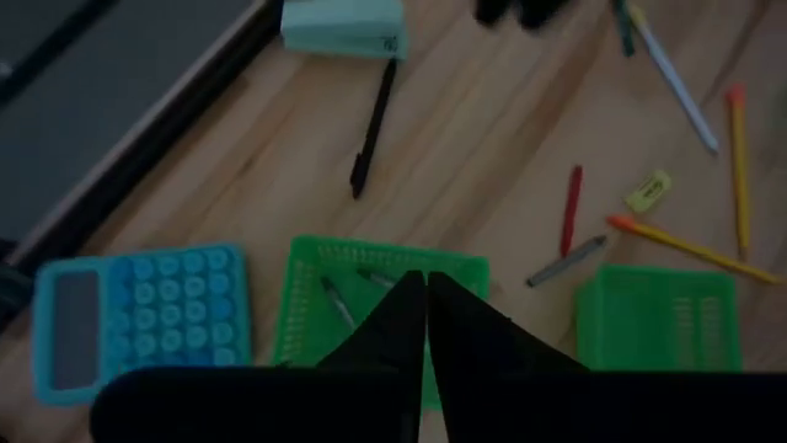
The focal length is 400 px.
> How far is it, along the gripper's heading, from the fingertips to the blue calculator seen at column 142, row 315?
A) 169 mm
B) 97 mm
A
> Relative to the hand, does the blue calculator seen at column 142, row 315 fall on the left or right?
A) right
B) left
B
